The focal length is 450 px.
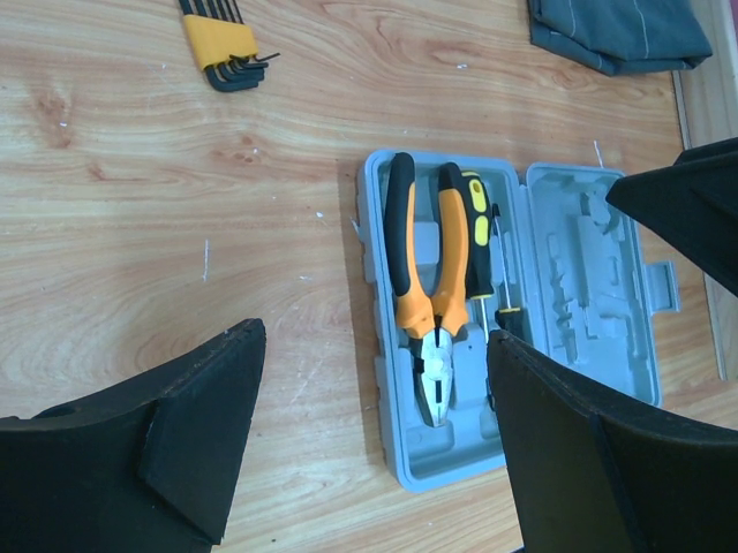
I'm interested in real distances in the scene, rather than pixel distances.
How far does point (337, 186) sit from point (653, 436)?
23.8 centimetres

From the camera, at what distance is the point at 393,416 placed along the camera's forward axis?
254 mm

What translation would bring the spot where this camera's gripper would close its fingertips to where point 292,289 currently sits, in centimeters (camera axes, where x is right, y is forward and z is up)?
(-4.7, 10.9, 1.3)

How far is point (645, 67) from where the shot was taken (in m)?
0.41

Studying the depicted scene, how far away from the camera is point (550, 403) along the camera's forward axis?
3.70 inches

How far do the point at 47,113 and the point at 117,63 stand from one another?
0.140 feet

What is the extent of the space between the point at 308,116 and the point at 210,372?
21.0 cm

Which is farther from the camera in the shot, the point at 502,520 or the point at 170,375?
the point at 502,520

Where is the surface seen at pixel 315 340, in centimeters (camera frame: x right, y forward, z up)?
(-3.5, 26.1, -3.5)

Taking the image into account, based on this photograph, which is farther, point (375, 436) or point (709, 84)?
point (709, 84)

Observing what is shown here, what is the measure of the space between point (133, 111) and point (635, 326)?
0.39m

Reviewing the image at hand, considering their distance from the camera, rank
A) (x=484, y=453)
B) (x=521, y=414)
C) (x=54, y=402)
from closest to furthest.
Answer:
(x=521, y=414) < (x=54, y=402) < (x=484, y=453)

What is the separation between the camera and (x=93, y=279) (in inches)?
8.42

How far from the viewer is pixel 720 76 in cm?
43.3

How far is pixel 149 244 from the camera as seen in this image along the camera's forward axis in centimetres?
22.7

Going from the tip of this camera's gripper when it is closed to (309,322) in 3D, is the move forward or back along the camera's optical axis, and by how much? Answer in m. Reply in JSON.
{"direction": "forward", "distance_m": 0.111}

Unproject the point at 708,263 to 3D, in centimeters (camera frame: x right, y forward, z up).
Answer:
(13.8, 18.5, 0.7)

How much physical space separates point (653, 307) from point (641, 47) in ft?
0.76

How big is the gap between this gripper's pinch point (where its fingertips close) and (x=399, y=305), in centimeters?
11.3

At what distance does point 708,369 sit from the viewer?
1.450 feet

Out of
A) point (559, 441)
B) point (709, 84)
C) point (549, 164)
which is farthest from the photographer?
point (709, 84)

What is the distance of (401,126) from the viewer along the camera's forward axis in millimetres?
306

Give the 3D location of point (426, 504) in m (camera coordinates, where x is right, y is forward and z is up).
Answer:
(0.031, 0.282, -0.141)

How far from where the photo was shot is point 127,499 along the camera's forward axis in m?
0.07

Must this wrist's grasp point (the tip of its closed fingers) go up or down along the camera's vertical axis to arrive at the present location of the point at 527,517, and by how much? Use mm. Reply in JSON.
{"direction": "down", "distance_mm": 39}

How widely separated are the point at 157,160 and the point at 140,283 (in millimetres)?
65

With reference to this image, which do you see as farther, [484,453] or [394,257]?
[484,453]
